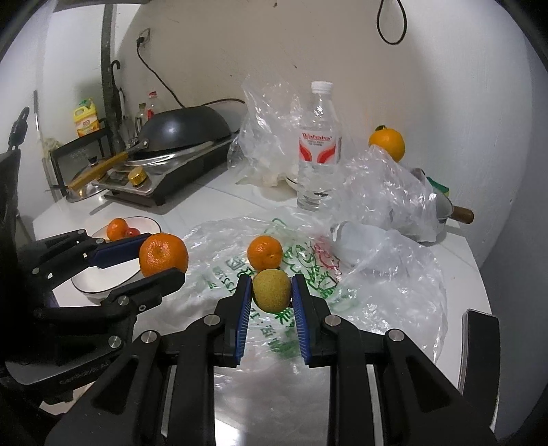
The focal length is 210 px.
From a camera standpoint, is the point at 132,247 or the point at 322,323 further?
the point at 132,247

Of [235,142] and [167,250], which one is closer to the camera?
[167,250]

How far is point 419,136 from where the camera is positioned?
44.6cm

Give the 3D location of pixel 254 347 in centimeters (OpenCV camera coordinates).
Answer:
(-1.6, 12.0, 18.3)

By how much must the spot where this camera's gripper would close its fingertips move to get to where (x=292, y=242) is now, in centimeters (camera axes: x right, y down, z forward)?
(2.8, -1.3, 15.4)

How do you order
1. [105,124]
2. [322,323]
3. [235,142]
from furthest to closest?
1. [105,124]
2. [235,142]
3. [322,323]

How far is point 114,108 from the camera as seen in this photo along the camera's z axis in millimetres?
786

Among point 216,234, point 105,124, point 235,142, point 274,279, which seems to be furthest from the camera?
point 105,124

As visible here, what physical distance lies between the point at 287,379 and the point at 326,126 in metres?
0.300

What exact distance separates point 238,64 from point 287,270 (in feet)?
2.167

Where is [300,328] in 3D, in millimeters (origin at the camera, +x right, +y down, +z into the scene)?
(13, 45, 83)

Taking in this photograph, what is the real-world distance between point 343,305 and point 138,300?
0.182m

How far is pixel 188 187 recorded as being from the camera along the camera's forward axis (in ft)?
1.612

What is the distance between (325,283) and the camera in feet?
0.793

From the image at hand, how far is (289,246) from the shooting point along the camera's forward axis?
28.5 centimetres

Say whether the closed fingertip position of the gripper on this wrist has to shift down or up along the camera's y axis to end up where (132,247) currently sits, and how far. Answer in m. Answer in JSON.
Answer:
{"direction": "up", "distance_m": 0.019}

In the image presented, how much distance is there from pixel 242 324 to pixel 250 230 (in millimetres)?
216

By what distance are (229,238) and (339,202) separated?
0.505 ft

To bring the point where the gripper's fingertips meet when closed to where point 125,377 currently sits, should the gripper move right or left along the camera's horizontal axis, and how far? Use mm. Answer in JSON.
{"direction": "left", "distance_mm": 50}

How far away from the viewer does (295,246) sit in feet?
0.924

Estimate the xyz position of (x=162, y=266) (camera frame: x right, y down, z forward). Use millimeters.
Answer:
(-74, 28, 129)

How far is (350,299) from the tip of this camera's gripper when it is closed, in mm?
110

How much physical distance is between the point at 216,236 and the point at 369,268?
0.637 feet

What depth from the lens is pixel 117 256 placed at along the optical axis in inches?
5.11

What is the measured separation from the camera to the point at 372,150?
244 millimetres

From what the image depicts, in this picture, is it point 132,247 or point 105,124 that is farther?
point 105,124

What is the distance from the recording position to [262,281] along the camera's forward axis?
115 mm
